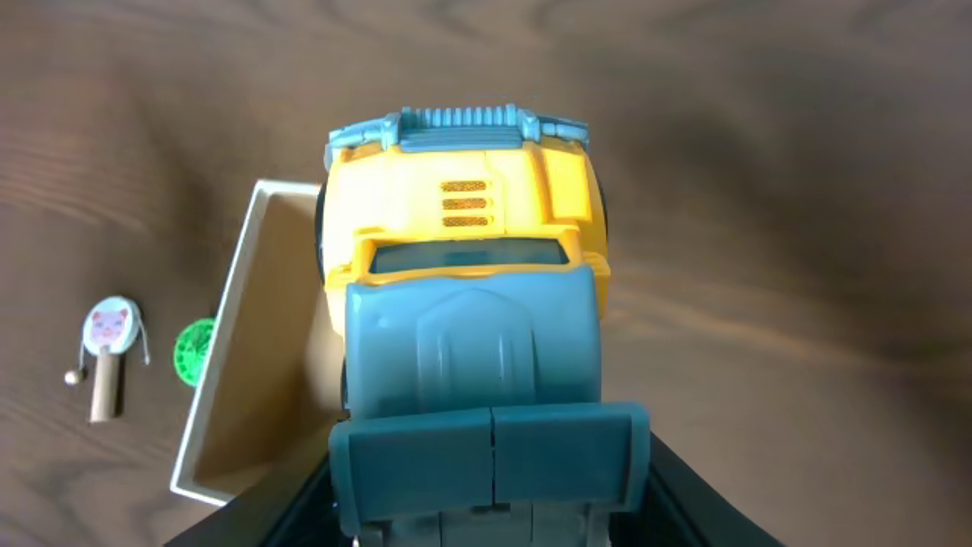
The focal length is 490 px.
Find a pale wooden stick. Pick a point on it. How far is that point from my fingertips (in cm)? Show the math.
Where the fingertips would meet: at (480, 452), depth ≈ 9.5 cm
Pale wooden stick: at (107, 369), depth ≈ 39.8 cm
Forward = object depth - fingertip depth = 39.8 - 9.5 = 30.3 cm
Right of the fingertips ≈ -30.6 cm
Down from the fingertips ≈ 4.6 cm
Distance = √(forward² + right² + down²) = √(30.3² + (-30.6)² + 4.6²) = 43.3 cm
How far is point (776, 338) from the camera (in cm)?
32.3
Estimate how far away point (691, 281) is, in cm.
34.1
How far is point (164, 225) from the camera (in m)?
0.43
